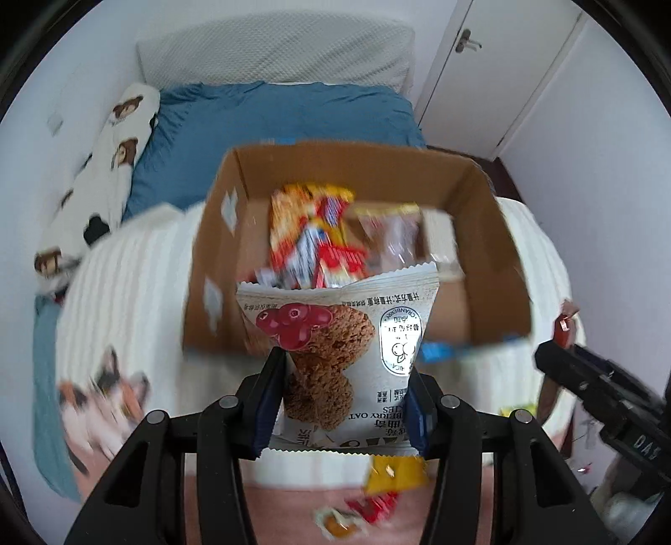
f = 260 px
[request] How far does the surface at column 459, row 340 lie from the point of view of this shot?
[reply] 308 millimetres
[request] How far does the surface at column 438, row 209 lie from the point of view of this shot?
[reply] 389 millimetres
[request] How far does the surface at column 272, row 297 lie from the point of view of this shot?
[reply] 115 millimetres
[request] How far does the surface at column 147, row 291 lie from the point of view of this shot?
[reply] 275 millimetres
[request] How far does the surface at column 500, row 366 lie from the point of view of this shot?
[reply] 293 millimetres
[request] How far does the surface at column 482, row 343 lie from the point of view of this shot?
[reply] 295 millimetres
